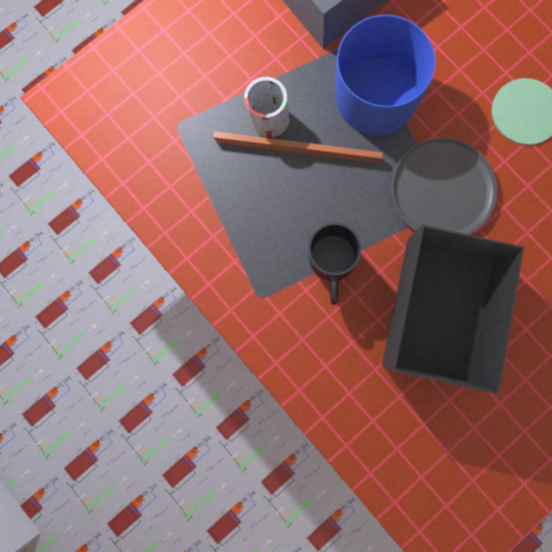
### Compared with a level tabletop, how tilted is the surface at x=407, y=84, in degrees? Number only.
0

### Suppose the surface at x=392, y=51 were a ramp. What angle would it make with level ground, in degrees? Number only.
87

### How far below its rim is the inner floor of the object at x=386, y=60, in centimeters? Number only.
9

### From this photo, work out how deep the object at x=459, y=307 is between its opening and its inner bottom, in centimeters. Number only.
9

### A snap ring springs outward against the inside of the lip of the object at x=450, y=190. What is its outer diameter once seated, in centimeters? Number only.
15

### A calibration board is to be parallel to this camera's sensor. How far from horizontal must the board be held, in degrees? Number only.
8

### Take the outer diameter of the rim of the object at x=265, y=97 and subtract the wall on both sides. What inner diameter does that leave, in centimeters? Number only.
5

